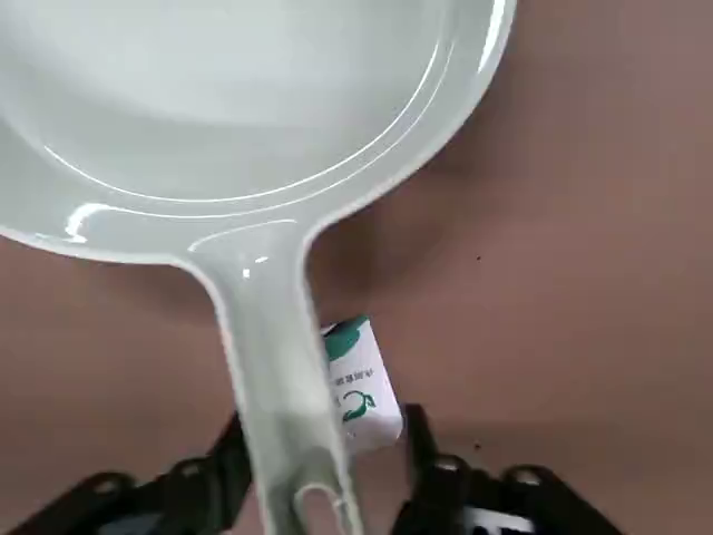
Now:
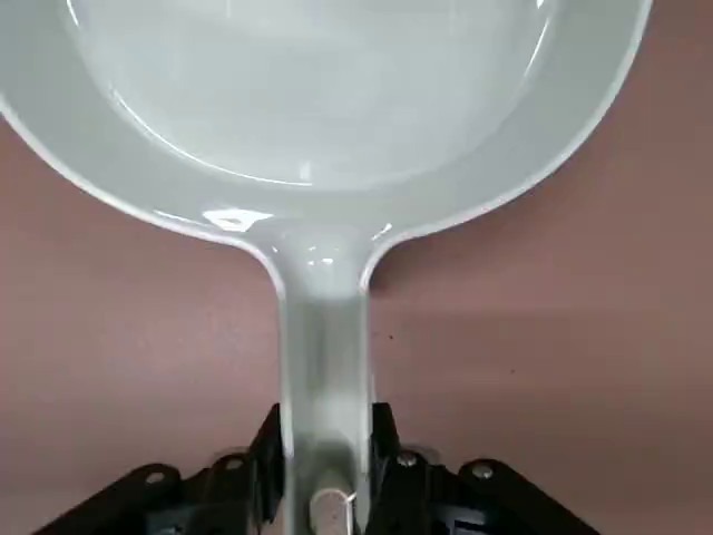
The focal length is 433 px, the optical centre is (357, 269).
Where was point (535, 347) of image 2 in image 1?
[507, 222]
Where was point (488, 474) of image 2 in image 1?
on the gripper
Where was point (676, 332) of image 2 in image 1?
[682, 210]
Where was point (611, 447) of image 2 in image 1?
[618, 384]
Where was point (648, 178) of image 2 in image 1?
out of view
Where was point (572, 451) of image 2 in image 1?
[568, 390]
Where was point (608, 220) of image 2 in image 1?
[581, 44]
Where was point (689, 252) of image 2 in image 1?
[684, 94]
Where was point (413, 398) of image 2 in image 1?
[354, 295]
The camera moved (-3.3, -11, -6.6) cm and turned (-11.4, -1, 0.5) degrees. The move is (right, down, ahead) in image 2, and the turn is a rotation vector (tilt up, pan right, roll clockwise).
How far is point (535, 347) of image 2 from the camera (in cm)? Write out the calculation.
Match in image 1: (507, 222)
Lens distortion: small
With the camera's turn undone = (507, 222) rotated by (11.4, 1, -0.5) degrees = (521, 130)
Parallax in y = 130 − 347 = -217 px
Pixels from centre = 130 − 269 = -139 px
Depth = (focal length × move down − pixels from centre × move ahead) ÷ parallax = (433 × (-11) − (-139) × (-6.6)) ÷ (-217) = (-4763 − 917.4) ÷ (-217) = -5680.4 ÷ (-217) = 26.2 cm
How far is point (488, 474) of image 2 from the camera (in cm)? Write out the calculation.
Match in image 1: it moves with the camera, so can't triangulate
Depth ≈ 9.9 cm
